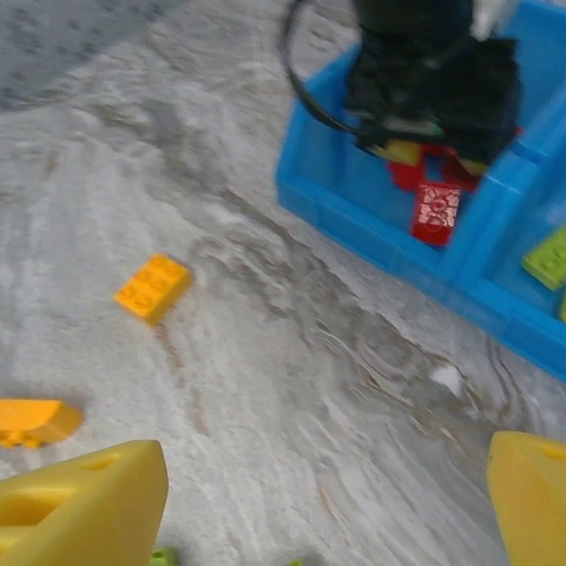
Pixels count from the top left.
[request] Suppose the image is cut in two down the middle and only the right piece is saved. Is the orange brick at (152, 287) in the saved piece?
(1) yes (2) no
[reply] (2)
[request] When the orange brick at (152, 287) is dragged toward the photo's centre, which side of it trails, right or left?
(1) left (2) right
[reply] (1)
